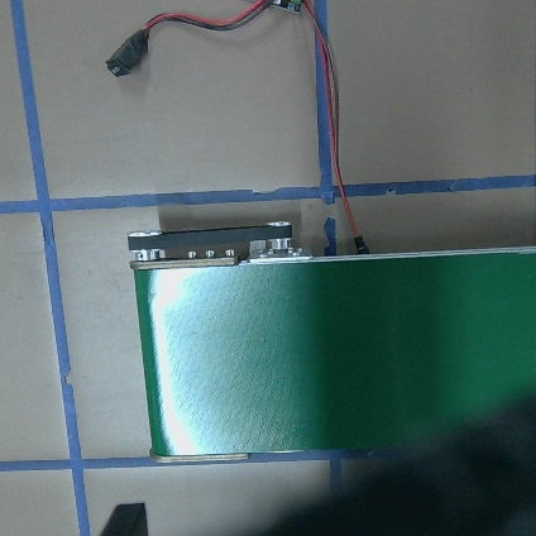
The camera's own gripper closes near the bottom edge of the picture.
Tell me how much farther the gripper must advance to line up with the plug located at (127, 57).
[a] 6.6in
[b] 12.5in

[b] 12.5in

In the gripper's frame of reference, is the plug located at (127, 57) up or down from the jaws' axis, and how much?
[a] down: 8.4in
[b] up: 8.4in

[b] up: 8.4in

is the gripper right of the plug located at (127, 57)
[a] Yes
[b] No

[a] Yes

